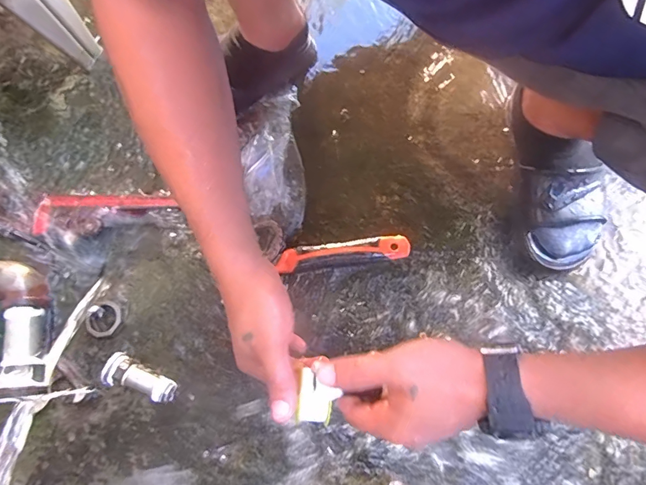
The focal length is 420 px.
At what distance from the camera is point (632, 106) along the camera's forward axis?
291 millimetres

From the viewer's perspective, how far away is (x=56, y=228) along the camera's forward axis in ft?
1.793

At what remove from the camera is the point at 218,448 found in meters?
0.509

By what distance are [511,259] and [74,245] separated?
1.882ft

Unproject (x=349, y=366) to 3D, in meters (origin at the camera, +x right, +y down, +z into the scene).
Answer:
(0.020, 0.092, 0.311)

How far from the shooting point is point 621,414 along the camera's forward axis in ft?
0.823

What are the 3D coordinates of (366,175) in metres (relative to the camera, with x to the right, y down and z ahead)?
(0.062, -0.095, 0.593)

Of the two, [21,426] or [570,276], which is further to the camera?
[570,276]

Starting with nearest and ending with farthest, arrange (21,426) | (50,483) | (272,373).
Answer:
(272,373) < (21,426) < (50,483)

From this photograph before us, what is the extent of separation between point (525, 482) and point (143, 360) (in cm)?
48.2

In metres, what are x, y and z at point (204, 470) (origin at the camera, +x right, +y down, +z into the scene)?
(-0.142, 0.273, 0.504)

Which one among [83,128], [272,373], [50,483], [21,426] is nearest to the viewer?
[272,373]

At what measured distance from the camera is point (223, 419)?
1.697 feet

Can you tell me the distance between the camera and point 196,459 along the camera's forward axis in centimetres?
50.6

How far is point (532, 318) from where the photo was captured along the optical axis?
534mm

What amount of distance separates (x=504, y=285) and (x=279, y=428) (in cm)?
33.6

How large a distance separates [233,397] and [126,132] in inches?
16.04

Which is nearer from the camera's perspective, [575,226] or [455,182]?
[575,226]

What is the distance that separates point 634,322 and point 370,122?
42.9 cm

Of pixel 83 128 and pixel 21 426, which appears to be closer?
pixel 21 426

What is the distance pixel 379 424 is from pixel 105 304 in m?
0.406

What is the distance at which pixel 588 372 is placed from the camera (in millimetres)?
269

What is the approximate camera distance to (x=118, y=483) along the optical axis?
505 mm
